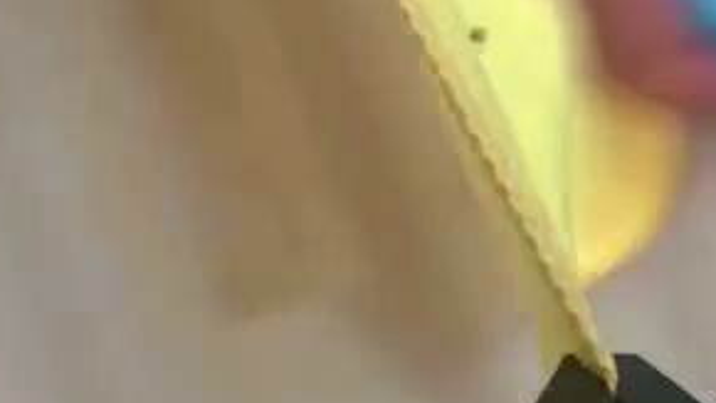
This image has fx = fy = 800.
| closer to camera (the point at (33, 23) vs the point at (50, 401)) | point at (50, 401) |
| distance from the point at (381, 320) to the point at (445, 129) (centimetres) | 8 |
| foreground pick, the point at (445, 129) vs the point at (43, 228) | point at (43, 228) |
| the point at (33, 23) / the point at (50, 401) distance (centimetres) | 12 |
| the point at (346, 265) z distance from camera (centimetres) | 29 |
